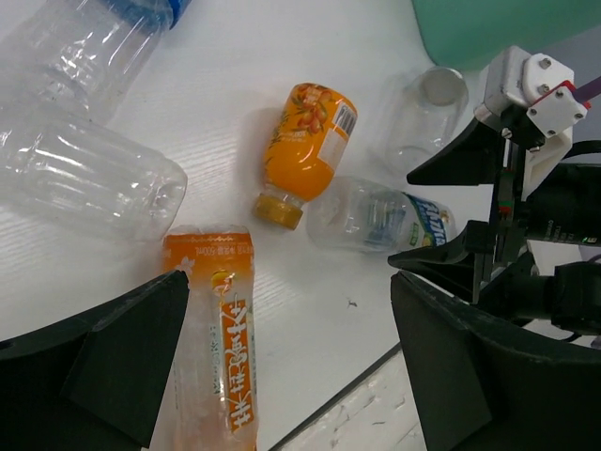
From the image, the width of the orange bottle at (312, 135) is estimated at 0.058m.
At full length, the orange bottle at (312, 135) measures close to 0.116m.
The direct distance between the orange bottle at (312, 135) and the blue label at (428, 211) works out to 0.153m.
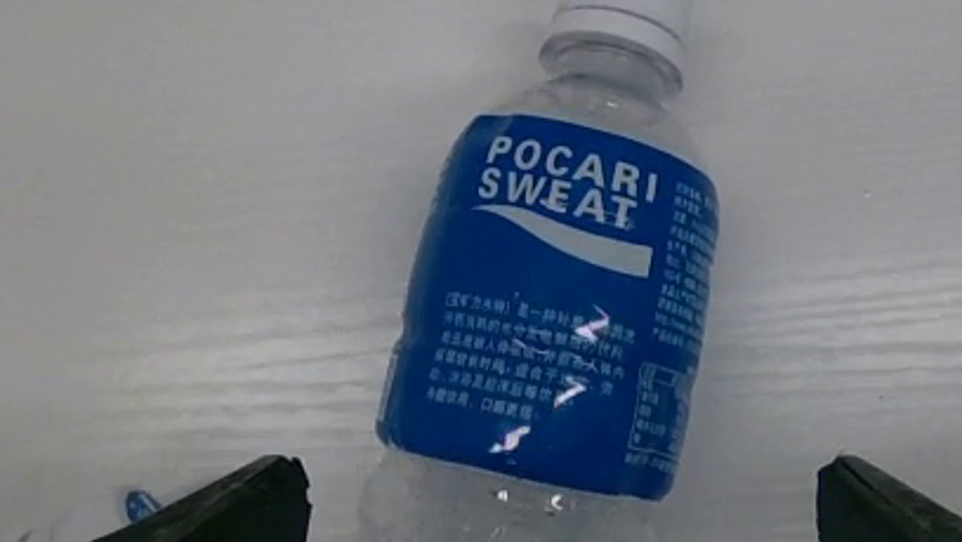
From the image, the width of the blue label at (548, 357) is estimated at 0.059m.
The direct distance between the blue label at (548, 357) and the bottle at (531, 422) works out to 0.013m.
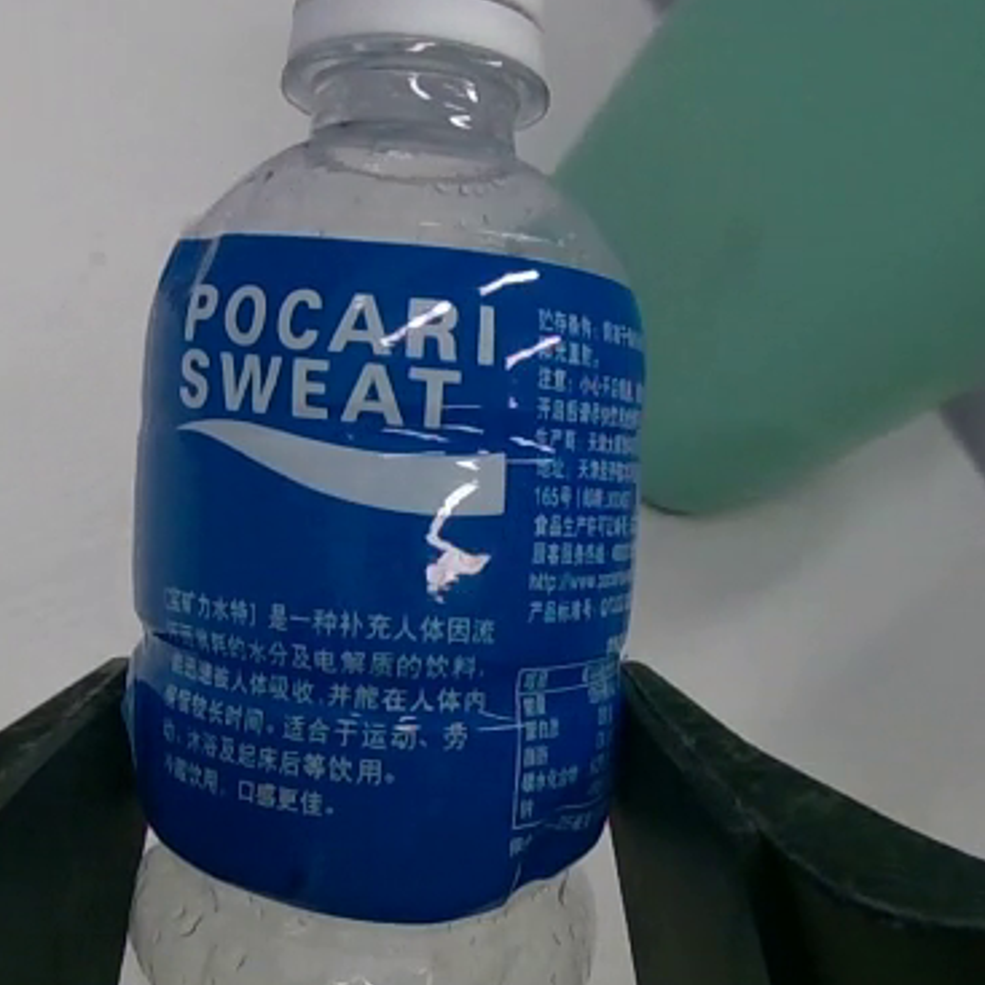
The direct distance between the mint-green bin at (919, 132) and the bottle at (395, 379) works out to 0.289m.
